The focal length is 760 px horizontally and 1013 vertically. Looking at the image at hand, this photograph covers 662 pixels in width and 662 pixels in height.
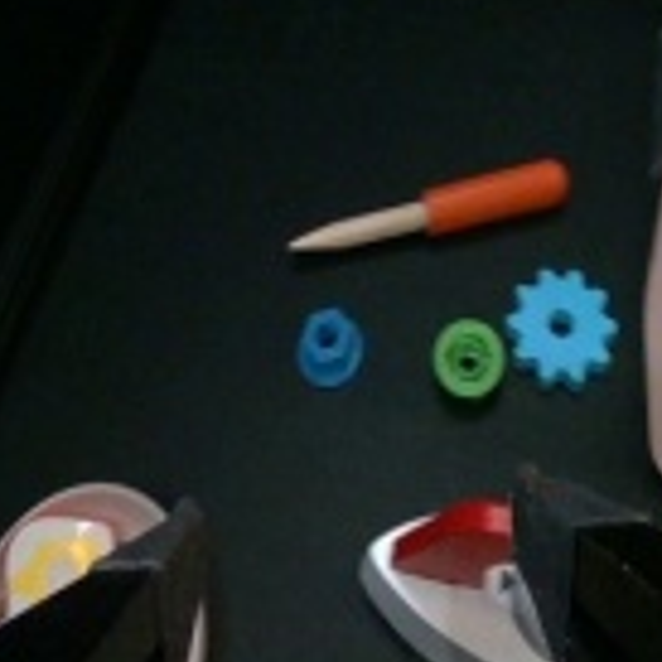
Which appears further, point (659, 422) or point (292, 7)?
point (292, 7)

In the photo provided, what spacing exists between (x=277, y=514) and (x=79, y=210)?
209 mm

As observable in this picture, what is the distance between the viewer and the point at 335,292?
1.391ft

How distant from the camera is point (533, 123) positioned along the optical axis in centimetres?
45.5

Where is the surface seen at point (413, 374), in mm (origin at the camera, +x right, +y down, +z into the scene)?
(43, 17, 395)

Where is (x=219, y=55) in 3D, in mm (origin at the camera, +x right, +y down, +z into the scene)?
(-75, -138, 519)

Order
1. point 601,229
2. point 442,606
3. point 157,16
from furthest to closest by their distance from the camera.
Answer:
point 157,16 → point 601,229 → point 442,606

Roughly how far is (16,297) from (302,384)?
0.177 metres

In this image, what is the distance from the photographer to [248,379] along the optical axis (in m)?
0.408

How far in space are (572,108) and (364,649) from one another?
27.1 centimetres

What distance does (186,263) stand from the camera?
0.448m

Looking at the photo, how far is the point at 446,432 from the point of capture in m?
0.378

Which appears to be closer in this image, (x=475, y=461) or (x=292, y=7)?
(x=475, y=461)

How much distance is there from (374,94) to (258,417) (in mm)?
181

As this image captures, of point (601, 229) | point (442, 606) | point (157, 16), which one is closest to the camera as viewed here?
point (442, 606)

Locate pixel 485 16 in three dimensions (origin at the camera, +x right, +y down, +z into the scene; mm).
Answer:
(100, -152, 498)

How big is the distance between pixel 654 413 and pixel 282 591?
19.1 cm

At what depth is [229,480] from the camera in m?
0.384

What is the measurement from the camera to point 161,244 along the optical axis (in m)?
0.457

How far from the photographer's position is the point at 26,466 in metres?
0.405

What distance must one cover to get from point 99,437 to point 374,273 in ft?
0.539

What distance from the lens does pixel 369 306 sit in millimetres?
416
